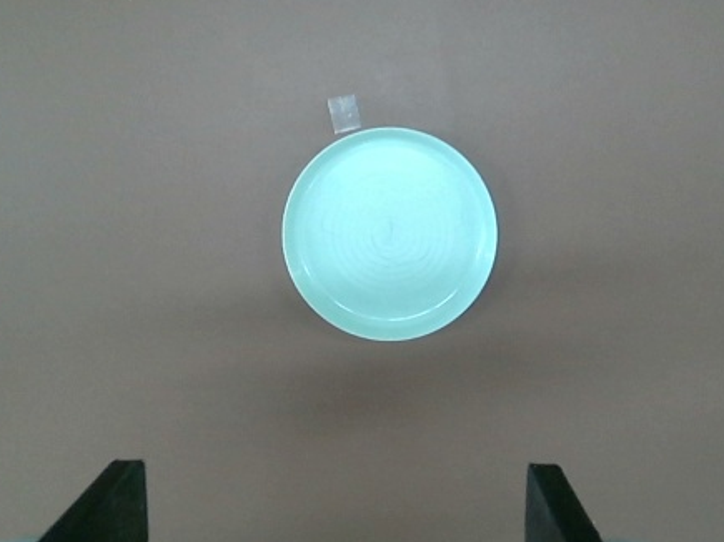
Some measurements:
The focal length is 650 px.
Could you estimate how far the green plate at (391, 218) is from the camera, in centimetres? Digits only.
56.5

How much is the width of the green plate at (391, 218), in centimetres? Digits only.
18.5

